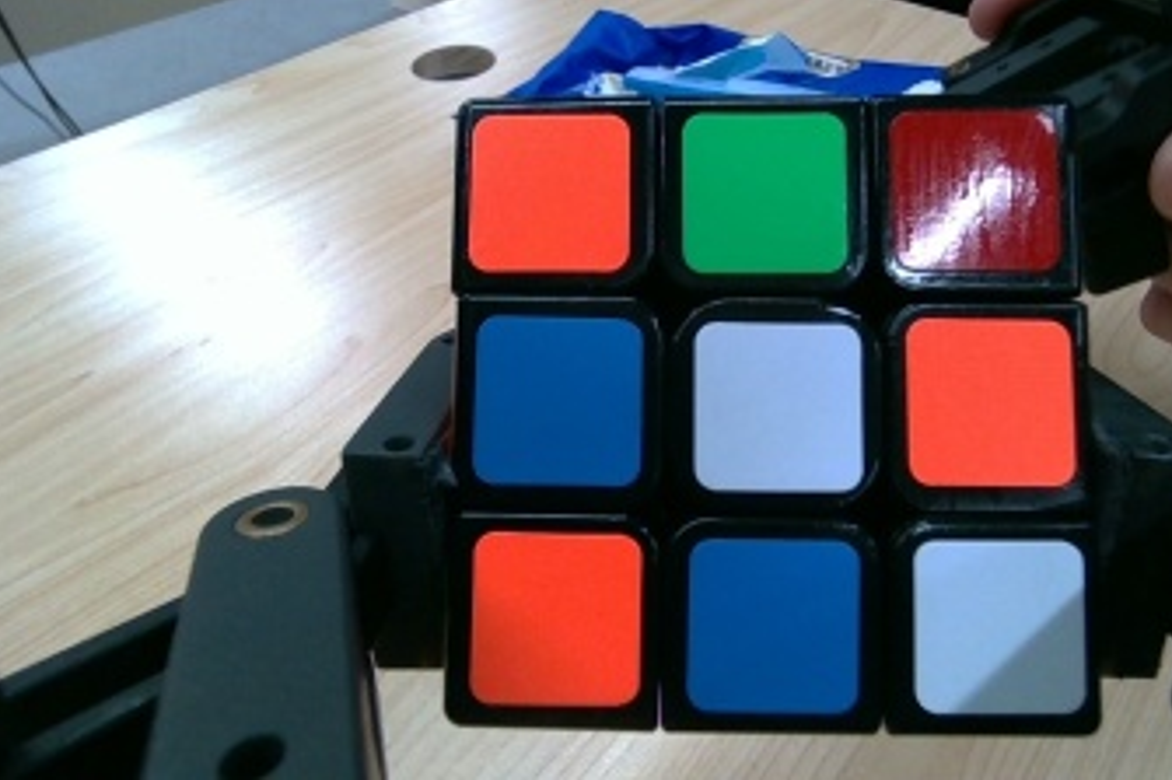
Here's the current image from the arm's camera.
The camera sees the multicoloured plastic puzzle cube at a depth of 3 inches.
